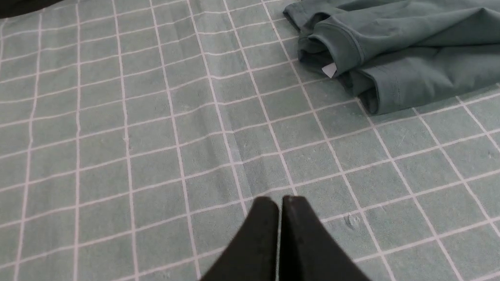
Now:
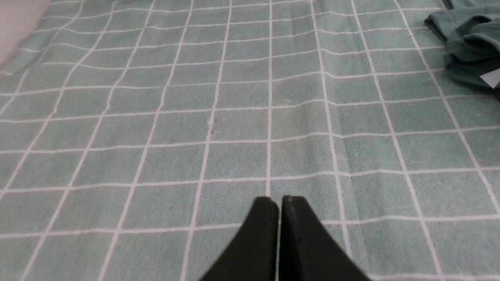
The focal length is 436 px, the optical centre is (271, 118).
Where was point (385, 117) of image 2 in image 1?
[262, 108]
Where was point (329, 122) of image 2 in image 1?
[221, 121]
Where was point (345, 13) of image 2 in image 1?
[219, 10]
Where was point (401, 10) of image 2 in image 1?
[264, 3]
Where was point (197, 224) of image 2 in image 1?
[137, 226]
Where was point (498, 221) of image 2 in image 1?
[340, 177]
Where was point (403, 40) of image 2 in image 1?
[268, 33]
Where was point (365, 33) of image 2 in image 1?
[237, 30]
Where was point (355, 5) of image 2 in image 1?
[226, 1]
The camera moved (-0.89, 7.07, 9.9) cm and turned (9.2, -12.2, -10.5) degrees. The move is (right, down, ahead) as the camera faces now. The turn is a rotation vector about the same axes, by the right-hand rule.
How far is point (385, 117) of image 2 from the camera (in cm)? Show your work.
In image 1: (262, 108)
Lens distortion: small
With the camera's turn undone = (262, 108) rotated by (-9.2, 12.2, 10.5) degrees = (351, 186)
Shift in y = 186 - 117 = 69 px
Pixels from centre = 186 - 118 = 68 px
Depth = (focal length · move down - pixels from centre · move ahead) / shift = (436 · 7.07 - 68 · 9.9) / 69 = (3082.52 - 673.2) / 69 = 2409.32 / 69 = 34.9 cm
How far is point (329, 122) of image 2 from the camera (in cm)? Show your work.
In image 1: (221, 121)
Lens distortion: small
With the camera's turn undone = (221, 121) rotated by (-9.2, 12.2, 10.5) degrees = (308, 191)
Shift in y = 191 - 122 = 69 px
Pixels from centre = 191 - 118 = 73 px
Depth = (focal length · move down - pixels from centre · move ahead) / shift = (436 · 7.07 - 73 · 9.9) / 69 = (3082.52 - 722.7) / 69 = 2359.82 / 69 = 34.2 cm
